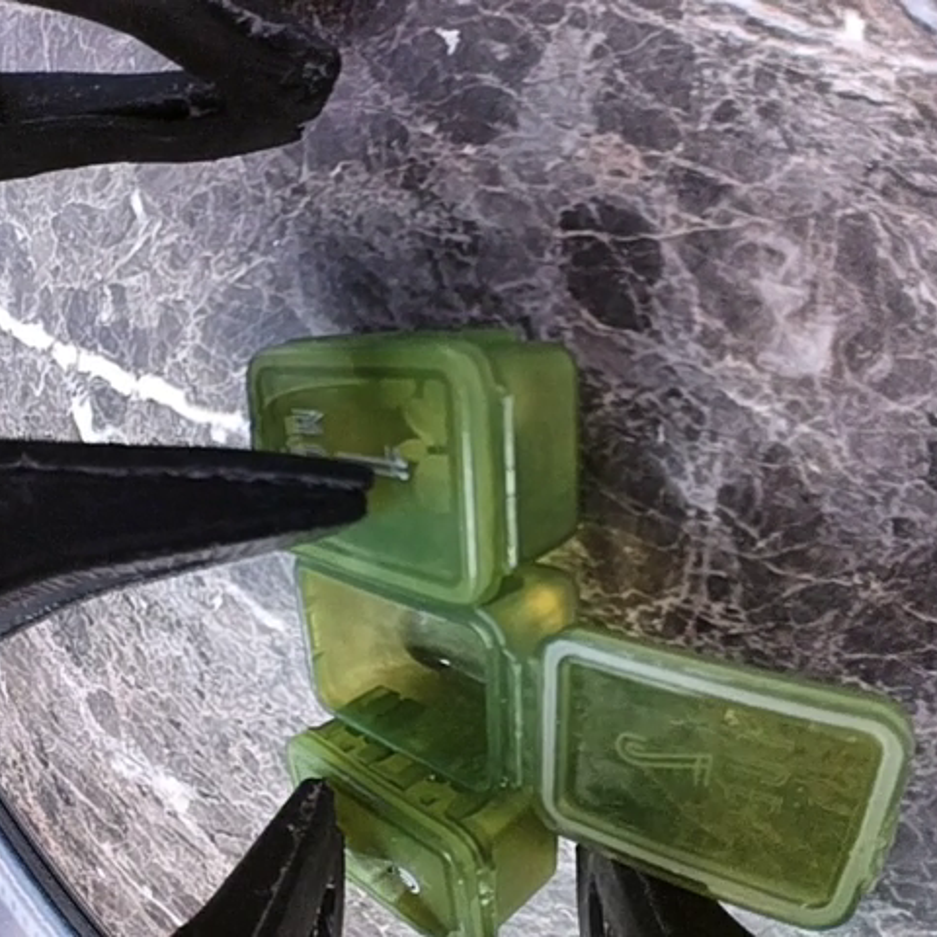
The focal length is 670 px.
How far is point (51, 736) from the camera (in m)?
0.19
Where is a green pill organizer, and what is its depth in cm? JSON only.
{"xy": [463, 418], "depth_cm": 6.9}
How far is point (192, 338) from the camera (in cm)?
12.7
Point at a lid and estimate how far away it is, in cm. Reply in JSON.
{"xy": [740, 781], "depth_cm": 5.6}
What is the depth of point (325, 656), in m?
0.10
